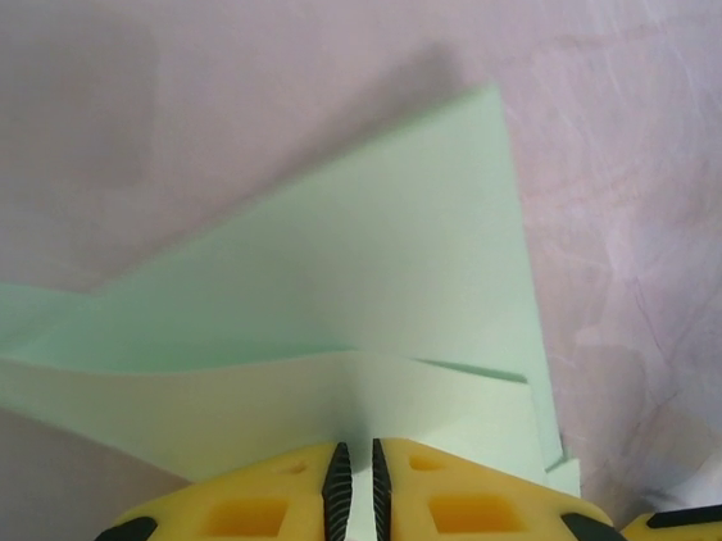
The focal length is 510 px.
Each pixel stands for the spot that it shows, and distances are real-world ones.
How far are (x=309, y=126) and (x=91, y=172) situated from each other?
1.13 inches

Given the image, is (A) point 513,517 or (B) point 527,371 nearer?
(A) point 513,517

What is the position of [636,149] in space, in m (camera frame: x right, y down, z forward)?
(0.062, -0.027, 0.113)

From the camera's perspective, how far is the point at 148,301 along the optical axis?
0.063 meters

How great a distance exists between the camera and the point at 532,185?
0.323ft

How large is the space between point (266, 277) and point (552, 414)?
0.291ft

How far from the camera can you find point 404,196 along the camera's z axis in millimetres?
82

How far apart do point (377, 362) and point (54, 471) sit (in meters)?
0.050

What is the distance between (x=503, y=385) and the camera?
0.111 meters

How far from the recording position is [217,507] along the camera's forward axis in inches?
2.64

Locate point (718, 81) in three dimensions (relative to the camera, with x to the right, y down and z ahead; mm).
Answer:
(87, -46, 124)

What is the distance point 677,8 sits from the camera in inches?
4.22

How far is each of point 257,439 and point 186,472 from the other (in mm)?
11

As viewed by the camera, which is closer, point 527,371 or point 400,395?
point 400,395

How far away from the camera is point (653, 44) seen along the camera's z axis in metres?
0.106

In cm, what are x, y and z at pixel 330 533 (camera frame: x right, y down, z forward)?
(-0.5, 3.9, 7.3)

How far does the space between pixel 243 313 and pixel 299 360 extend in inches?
0.52

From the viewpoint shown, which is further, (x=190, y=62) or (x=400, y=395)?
(x=400, y=395)

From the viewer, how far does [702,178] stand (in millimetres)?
132

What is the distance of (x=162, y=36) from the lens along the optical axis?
0.190ft

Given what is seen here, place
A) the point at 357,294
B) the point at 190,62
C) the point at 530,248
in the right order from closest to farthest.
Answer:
the point at 190,62, the point at 357,294, the point at 530,248

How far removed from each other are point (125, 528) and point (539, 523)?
0.050m

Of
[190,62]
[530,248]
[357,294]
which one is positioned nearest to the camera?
[190,62]
